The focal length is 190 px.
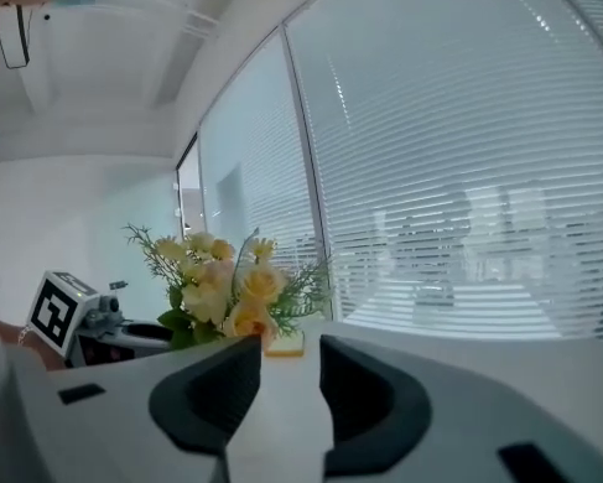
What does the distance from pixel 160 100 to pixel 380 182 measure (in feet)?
9.674

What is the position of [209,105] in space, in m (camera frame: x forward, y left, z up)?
(1.187, 0.708, 1.057)

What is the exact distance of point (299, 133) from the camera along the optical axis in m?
0.691

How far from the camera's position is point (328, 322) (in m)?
0.657

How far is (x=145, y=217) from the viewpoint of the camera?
1.739 m

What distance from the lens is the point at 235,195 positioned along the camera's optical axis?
1.039m

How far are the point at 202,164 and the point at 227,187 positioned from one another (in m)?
0.493

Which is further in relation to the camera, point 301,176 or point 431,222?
point 301,176

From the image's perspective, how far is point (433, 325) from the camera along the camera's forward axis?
0.443 metres

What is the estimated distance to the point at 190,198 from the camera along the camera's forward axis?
2035mm

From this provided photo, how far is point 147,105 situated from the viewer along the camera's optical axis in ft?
5.597

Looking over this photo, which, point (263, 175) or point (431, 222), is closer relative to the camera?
point (431, 222)

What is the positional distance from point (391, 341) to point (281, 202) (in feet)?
2.167

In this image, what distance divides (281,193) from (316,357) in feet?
2.073

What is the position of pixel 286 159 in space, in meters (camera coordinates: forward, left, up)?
(0.750, 0.062, 0.347)

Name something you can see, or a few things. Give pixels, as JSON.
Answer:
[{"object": "flowers", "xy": [223, 284]}]

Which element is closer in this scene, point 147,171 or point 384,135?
point 384,135

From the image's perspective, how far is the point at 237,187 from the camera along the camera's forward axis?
3.361 ft
